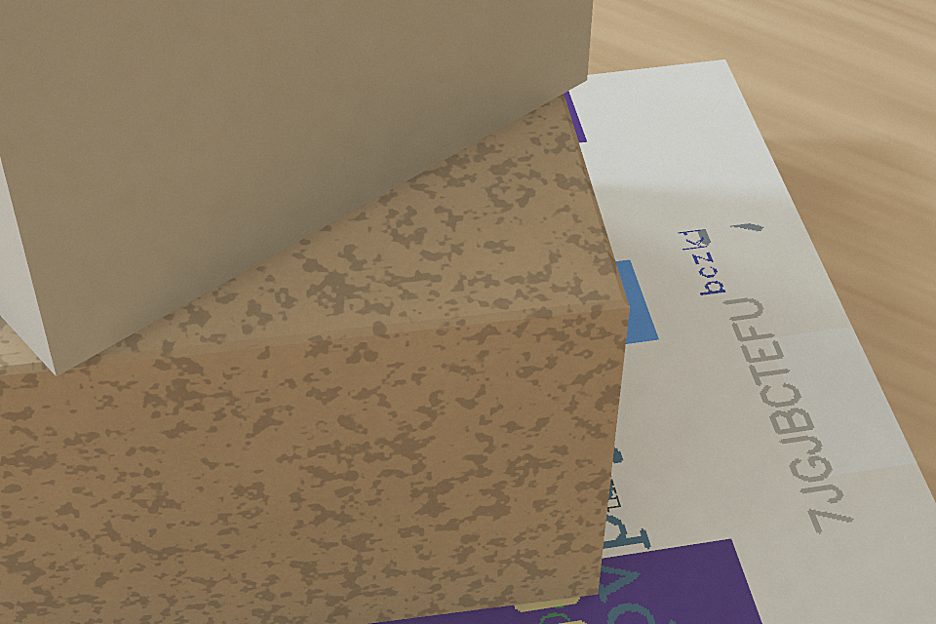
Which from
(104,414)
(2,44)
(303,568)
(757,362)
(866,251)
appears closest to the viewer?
(2,44)

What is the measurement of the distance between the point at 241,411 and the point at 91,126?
47 mm

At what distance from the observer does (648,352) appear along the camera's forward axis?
0.289 metres

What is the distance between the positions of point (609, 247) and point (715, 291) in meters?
0.088

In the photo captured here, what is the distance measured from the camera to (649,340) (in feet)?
0.955

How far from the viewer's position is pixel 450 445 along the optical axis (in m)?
0.223

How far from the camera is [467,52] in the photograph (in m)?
0.215

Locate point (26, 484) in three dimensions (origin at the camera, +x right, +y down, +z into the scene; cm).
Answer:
(-5.6, 2.2, 21.5)

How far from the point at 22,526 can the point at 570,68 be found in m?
0.096

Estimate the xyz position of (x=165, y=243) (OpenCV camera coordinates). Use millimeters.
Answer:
(-36, -8, 197)

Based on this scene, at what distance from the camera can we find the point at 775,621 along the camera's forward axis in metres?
0.252

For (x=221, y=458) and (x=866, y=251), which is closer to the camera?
(x=221, y=458)

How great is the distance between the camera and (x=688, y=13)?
388 millimetres

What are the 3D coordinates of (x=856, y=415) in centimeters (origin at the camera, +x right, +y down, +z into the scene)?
(6.5, 1.7, 28.0)

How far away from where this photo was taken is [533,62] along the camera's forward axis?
0.226 metres

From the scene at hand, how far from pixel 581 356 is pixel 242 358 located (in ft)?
0.141

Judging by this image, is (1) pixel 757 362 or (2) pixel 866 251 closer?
(1) pixel 757 362

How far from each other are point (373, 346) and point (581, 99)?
0.142 meters

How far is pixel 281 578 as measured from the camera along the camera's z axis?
23.8 centimetres

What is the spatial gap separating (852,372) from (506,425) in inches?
3.49

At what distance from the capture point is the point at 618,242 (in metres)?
0.308

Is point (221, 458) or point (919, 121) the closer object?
point (221, 458)

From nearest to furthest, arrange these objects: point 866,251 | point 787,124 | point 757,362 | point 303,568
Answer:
point 303,568
point 757,362
point 866,251
point 787,124
